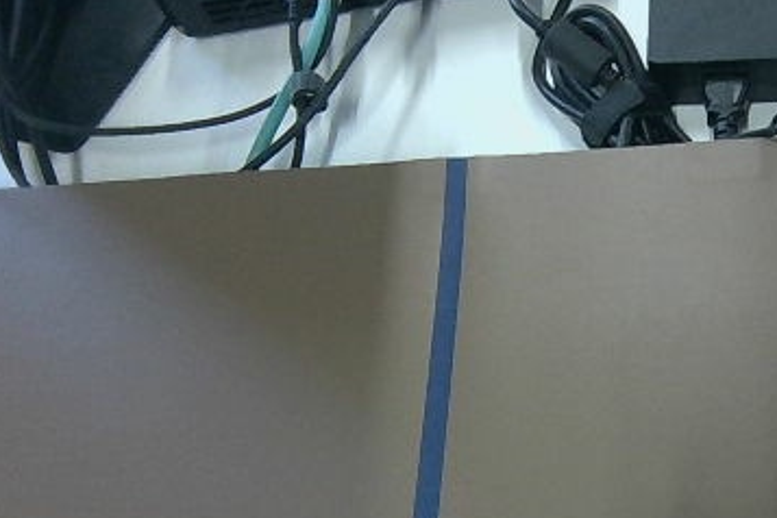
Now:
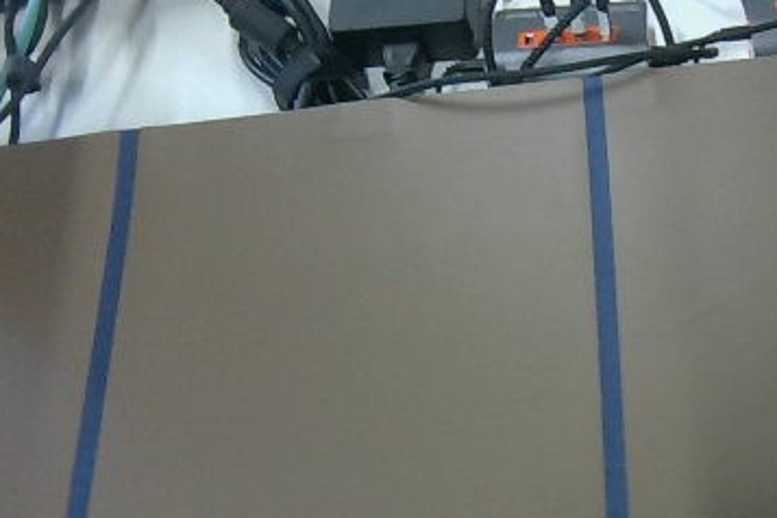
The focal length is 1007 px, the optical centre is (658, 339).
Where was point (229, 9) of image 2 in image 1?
[543, 33]
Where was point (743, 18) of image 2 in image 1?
out of view
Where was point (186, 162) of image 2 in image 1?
[522, 198]
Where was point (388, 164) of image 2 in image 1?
[759, 213]
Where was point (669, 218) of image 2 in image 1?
out of view
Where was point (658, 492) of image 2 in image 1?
out of view
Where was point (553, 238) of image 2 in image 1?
out of view
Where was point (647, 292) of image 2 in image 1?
out of view
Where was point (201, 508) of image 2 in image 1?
out of view
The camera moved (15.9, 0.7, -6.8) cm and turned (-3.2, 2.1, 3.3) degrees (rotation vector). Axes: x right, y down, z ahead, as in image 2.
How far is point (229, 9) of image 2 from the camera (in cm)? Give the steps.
Match in image 1: (543, 33)
Lens distortion: small
Without the rotation = (543, 33) rotated by (3.2, -2.1, -3.3) degrees = (483, -23)
Parallax in x = 483 - 229 = 254 px
Pixels from centre = 483 - 658 = -175 px
Depth = (focal length * move right - pixels from centre * move ahead) / parallax = (1007 * 15.9 - (-175) * (-6.8)) / 254 = (16011.3 - 1190) / 254 = 14821.3 / 254 = 58.4 cm
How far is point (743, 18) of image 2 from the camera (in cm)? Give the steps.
Match in image 1: out of view, so can't triangulate
Estimated depth: about 60.1 cm
